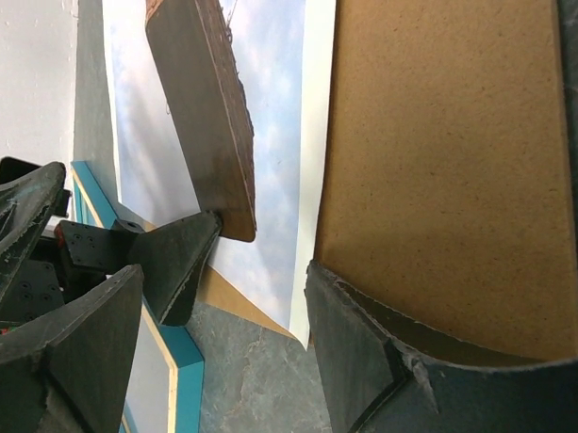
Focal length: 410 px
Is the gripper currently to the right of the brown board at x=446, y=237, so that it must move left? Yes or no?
no
